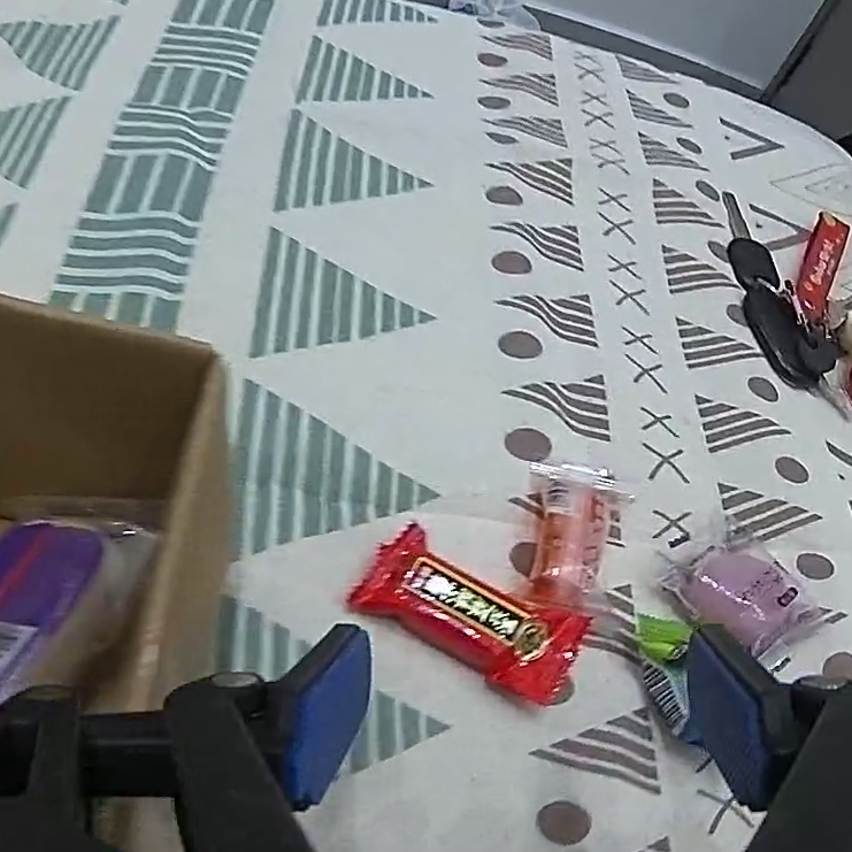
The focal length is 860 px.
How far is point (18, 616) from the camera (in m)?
0.17
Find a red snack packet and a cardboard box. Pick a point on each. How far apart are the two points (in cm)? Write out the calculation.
Red snack packet: at (524, 647), depth ≈ 25.3 cm
Cardboard box: at (7, 399), depth ≈ 17.8 cm
Difference in the image plane ≈ 14.3 cm
Depth difference = 25.3 − 17.8 = 7.5 cm
Total distance = √(difference in the image plane² + depth difference²) = √(14.3² + 7.5²) = 16.1 cm
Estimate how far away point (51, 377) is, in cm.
17.4
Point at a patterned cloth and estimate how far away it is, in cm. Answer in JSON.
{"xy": [447, 243], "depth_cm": 35.8}
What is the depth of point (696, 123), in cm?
49.4
